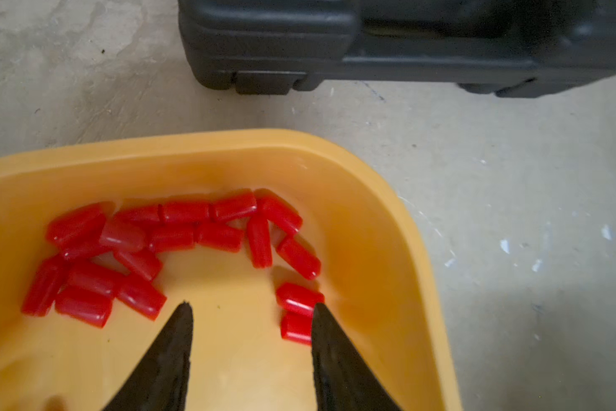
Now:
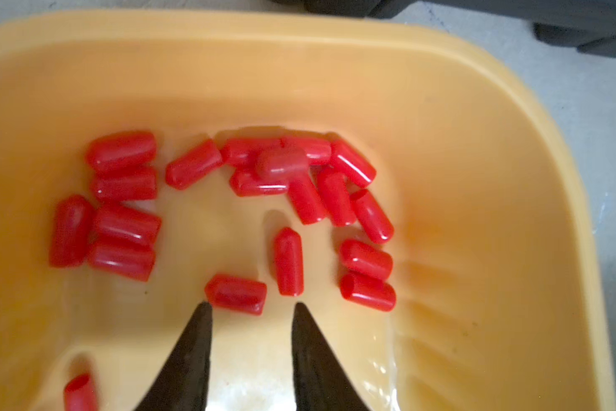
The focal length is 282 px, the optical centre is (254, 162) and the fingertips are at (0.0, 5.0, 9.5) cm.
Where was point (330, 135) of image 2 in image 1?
[260, 191]
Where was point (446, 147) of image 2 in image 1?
[339, 205]
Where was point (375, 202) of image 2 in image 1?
[303, 246]
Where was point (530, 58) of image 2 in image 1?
[456, 104]
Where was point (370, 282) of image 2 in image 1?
[304, 320]
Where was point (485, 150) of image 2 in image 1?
[361, 212]
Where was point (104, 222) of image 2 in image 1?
[69, 280]
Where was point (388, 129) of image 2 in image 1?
[298, 189]
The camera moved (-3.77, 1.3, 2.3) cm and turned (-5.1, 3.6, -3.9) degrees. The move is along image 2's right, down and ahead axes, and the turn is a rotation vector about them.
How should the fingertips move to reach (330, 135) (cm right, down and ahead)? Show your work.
Match in image 1: (260, 191)
Lens distortion: small
Corrected for the turn = (260, 191) rotated by (5.1, -3.6, 3.9) degrees = (241, 166)
Shift in x = 241 − 330 = -89 px
Pixels from centre = 241 − 254 = -13 px
Depth = (focal length × move right − pixels from centre × move ahead) / shift = (282 × (-3.77) − (-13) × 2.3) / (-89) = (-1063.14 − (-29.9)) / (-89) = -1033.24 / (-89) = 11.6 cm
Right of the camera = (x − centre x) × depth / focal length = (330 − 254) × 11.6 / 282 = 3.1 cm
Down from the camera = (y − centre y) × depth / focal length = (135 − 162) × 11.6 / 282 = -1.1 cm
From the fingertips = (right, down, depth) − fingertips = (3.1, -1.1, 11.6) − (0.0, 5.0, 9.5) = (3.1, -6.1, 2.1) cm
Between the fingers? no
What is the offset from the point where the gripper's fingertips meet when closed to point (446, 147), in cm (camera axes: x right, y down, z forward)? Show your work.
Match in image 1: (339, 205)
Lens distortion: small
Corrected for the turn = (339, 205) rotated by (5.1, -3.6, 3.9) degrees = (317, 184)
Shift in x = 317 − 446 = -129 px
Pixels from centre = 317 − 254 = 63 px
Depth = (focal length × move right − pixels from centre × move ahead) / shift = (282 × (-3.77) − 63 × 2.3) / (-129) = (-1063.14 − 144.9) / (-129) = -1208.04 / (-129) = 9.4 cm
Right of the camera = (x − centre x) × depth / focal length = (446 − 254) × 9.4 / 282 = 6.4 cm
Down from the camera = (y − centre y) × depth / focal length = (147 − 162) × 9.4 / 282 = -0.5 cm
From the fingertips = (right, down, depth) − fingertips = (6.4, -0.5, 9.4) − (0.0, 5.0, 9.5) = (6.4, -5.5, -0.1) cm
Between the fingers? no
